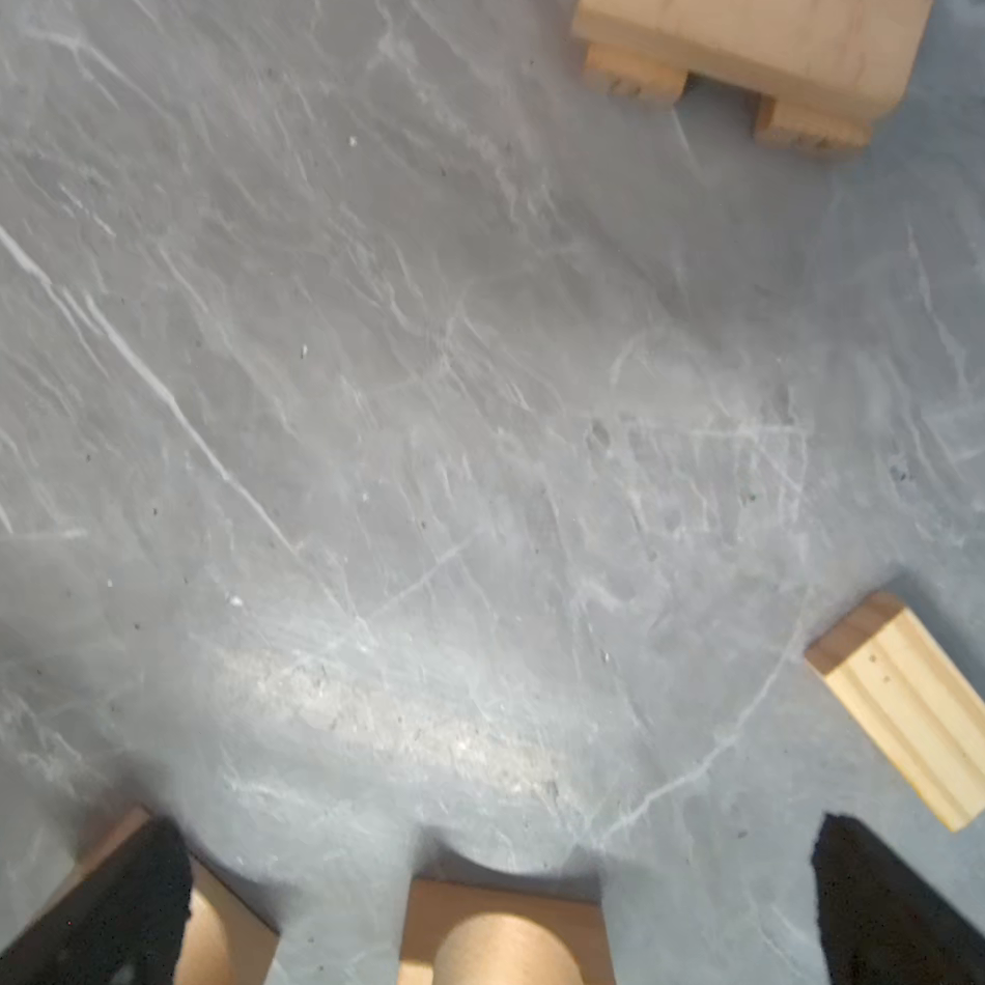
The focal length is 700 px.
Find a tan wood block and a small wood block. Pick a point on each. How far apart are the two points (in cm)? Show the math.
Tan wood block: at (518, 952), depth ≈ 20.0 cm
Small wood block: at (878, 658), depth ≈ 18.8 cm
Difference in the image plane ≈ 12.7 cm
Depth difference = 20.0 - 18.8 = 1.2 cm
Distance = √(difference in the image plane² + depth difference²) = √(12.7² + 1.2²) = 12.8 cm
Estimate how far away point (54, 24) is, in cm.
17.7
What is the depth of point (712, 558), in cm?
19.9
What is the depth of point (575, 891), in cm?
21.5
